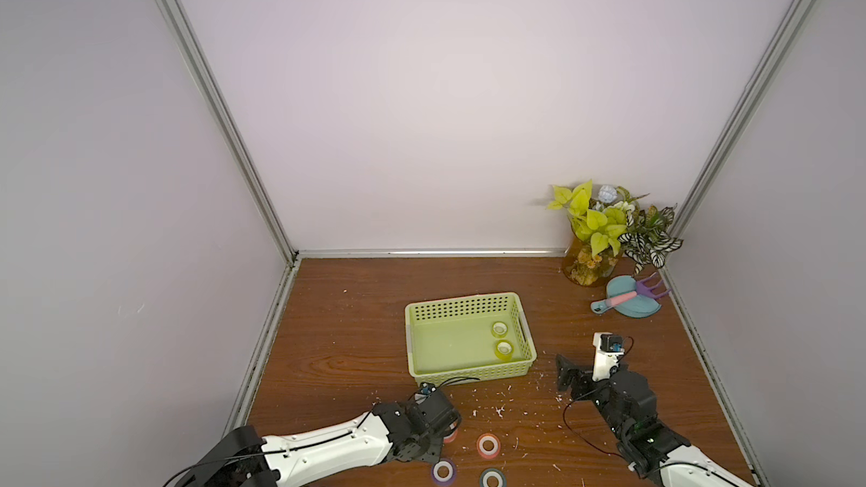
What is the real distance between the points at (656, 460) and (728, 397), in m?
0.549
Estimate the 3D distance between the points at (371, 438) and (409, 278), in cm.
67.4
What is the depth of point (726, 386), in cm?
99.4
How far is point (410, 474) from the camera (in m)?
0.825
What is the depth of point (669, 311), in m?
1.107
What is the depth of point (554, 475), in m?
0.821
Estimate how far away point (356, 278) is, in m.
1.200
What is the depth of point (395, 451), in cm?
59.6
